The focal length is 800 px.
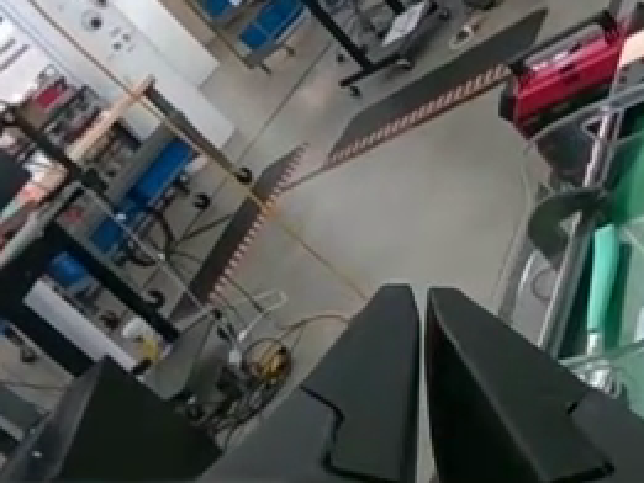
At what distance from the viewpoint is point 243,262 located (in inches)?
169.22

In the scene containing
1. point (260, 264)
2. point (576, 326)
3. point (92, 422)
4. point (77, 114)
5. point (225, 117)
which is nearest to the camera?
point (576, 326)

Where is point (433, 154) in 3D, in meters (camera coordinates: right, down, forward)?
(0.494, -0.391, 3.517)

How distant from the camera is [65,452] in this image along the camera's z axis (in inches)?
89.67

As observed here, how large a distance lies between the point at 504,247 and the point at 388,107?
6.697 ft

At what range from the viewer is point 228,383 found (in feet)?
10.794

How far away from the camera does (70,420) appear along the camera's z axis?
8.151 feet

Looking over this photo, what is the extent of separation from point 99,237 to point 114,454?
187.6 centimetres

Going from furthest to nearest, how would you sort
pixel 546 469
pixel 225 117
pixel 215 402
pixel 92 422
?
pixel 225 117
pixel 215 402
pixel 92 422
pixel 546 469

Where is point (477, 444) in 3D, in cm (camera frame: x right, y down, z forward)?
(1.5, 2.0, 7.8)

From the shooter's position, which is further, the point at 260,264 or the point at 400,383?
the point at 260,264

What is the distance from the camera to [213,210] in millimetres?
5182

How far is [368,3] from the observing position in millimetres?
5193

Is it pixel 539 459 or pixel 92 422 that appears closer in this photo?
pixel 539 459

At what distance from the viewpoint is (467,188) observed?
9.951 feet

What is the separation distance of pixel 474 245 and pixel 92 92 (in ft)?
11.423

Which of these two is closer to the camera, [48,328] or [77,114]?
[48,328]

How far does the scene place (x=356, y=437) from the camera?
6.6 cm

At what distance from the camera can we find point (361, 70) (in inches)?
196.78

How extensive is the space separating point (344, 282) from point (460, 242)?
625mm

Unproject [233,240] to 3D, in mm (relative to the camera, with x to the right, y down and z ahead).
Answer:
(-497, -13, 4550)

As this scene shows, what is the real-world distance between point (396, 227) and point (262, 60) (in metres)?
3.191

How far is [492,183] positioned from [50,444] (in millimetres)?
1703
